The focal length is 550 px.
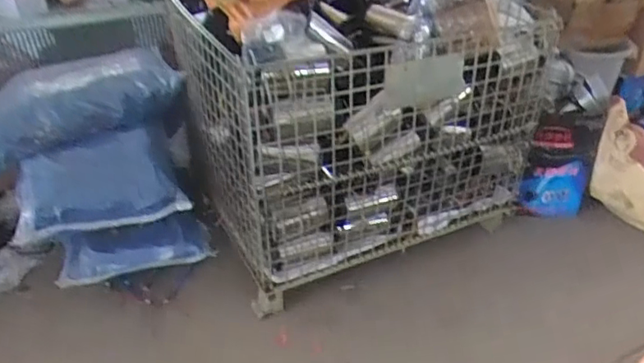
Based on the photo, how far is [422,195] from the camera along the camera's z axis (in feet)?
5.463

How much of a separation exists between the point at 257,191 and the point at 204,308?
1.629ft

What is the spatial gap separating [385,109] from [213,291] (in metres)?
0.776

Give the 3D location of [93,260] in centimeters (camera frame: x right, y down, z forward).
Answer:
(-65.4, 22.9, 163.2)

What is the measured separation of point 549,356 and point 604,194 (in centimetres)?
62.9

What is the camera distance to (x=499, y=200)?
6.031 ft

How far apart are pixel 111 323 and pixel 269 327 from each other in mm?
451

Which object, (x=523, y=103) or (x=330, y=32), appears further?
(x=523, y=103)

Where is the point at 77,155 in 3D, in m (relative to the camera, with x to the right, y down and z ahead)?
(-0.656, -0.066, 1.553)

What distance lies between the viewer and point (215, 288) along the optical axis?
1.714 meters

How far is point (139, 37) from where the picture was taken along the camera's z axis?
6.831 ft

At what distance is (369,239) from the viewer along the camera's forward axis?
1.687 metres

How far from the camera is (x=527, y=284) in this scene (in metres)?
1.973

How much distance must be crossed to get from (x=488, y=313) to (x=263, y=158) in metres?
1.070

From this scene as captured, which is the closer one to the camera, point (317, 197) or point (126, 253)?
point (317, 197)

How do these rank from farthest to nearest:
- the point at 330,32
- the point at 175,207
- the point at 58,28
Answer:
the point at 58,28, the point at 175,207, the point at 330,32

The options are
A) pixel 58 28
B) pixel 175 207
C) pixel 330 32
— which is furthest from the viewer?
pixel 58 28

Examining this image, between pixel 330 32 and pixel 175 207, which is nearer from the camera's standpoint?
pixel 330 32

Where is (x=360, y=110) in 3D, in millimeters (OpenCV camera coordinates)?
(98, -178, 1399)

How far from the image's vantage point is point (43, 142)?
4.948 feet

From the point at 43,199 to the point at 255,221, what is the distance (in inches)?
21.78

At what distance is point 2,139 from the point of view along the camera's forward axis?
147.1 centimetres

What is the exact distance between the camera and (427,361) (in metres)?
1.848
